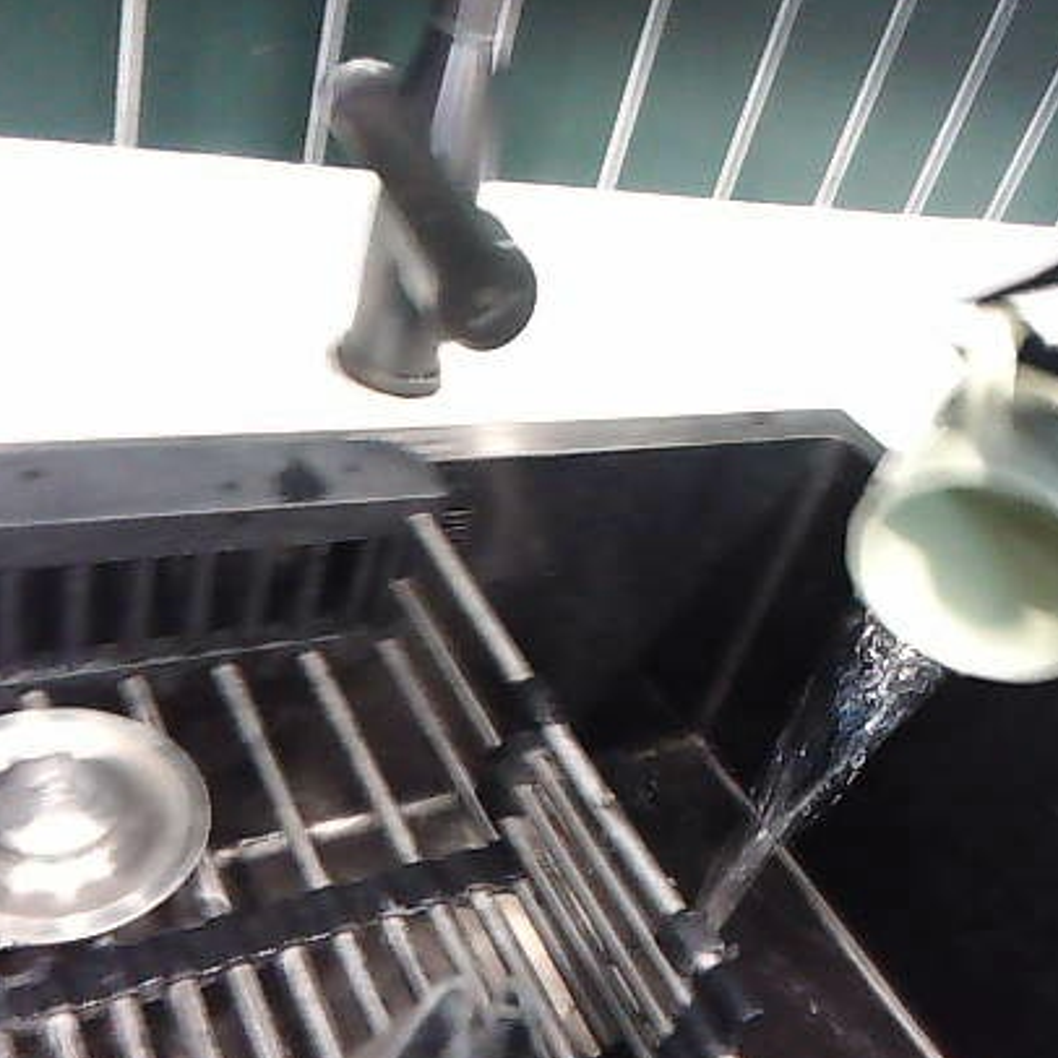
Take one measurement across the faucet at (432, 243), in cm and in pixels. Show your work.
Physical span ≈ 14.1 cm
Opposite edges: (431, 22), (434, 392)
Span in the image = √((434 - 431)² + (392 - 22)²) = 370 px
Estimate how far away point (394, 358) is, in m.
0.478
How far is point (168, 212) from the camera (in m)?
0.475
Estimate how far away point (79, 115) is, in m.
0.445
